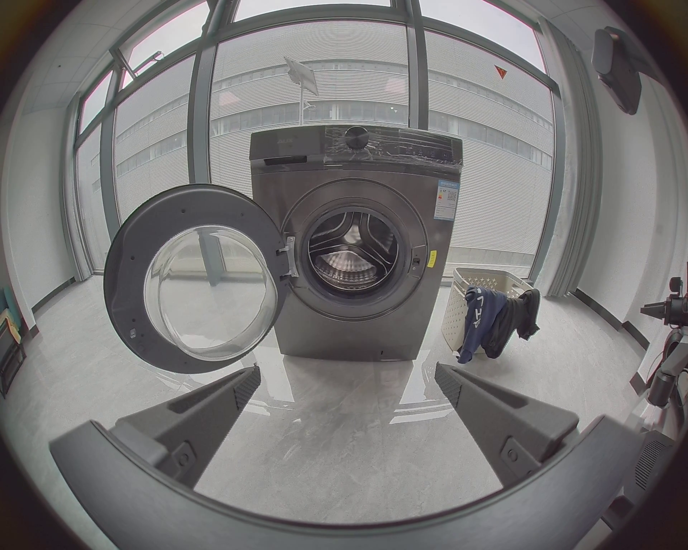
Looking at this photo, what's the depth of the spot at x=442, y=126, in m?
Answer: 0.957 meters
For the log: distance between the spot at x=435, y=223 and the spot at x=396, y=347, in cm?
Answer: 48.9 centimeters
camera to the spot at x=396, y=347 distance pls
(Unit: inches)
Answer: 27.5 inches
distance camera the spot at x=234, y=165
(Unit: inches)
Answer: 43.0 inches
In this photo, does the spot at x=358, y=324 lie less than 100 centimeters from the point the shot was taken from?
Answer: Yes
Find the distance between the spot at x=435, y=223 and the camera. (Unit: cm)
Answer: 48.8 centimeters
